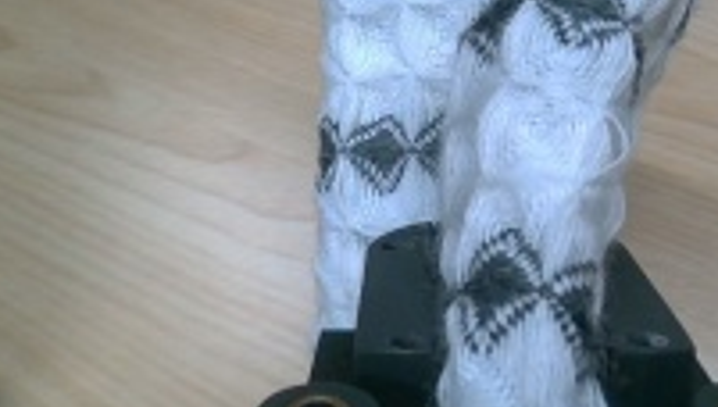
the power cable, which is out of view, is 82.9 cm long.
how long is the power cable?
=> 82.9 cm
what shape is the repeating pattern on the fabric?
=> diamonds
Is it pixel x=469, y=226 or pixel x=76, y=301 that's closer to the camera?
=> Pixel x=469, y=226
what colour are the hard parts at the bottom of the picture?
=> black
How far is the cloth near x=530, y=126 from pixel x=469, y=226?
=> 1.1 cm
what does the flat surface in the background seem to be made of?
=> it looks like wood, or something with a wood-grain finish.
